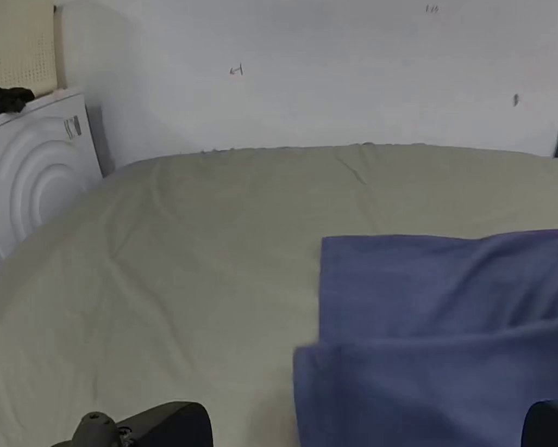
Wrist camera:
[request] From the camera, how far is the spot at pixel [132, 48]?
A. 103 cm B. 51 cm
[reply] A
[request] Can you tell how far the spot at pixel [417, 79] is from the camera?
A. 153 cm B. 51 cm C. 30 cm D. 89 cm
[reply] D
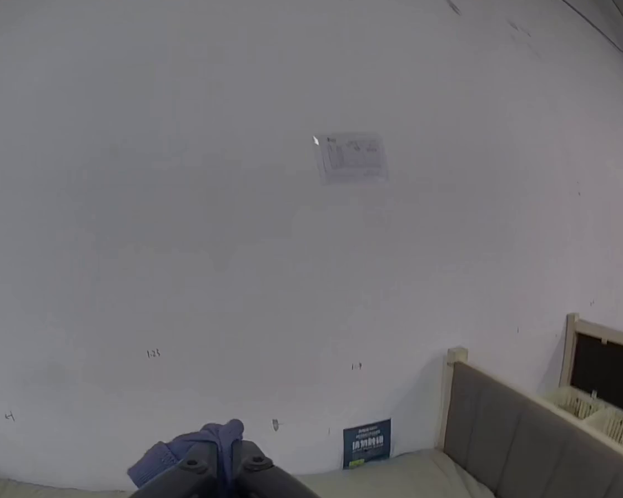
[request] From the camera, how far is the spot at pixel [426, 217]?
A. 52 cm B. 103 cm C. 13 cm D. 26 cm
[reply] B
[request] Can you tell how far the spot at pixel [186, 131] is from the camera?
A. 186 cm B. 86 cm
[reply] B
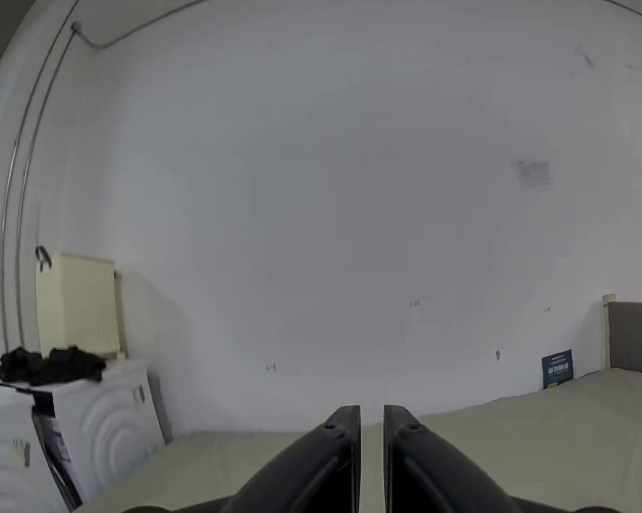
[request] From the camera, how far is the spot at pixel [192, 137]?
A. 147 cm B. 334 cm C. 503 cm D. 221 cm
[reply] A
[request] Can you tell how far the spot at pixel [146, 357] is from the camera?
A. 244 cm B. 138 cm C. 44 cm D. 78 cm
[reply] B
